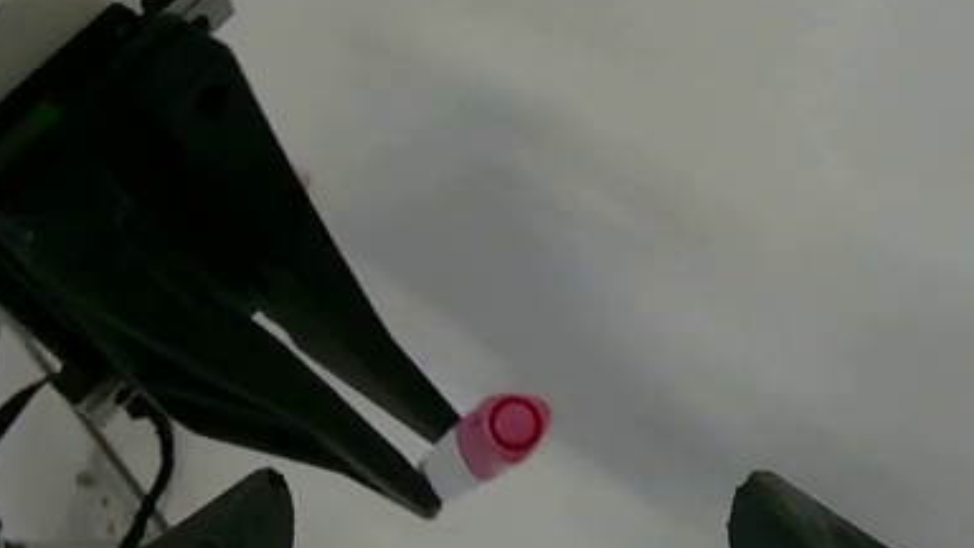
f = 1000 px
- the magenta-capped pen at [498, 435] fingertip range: 0.033 meters.
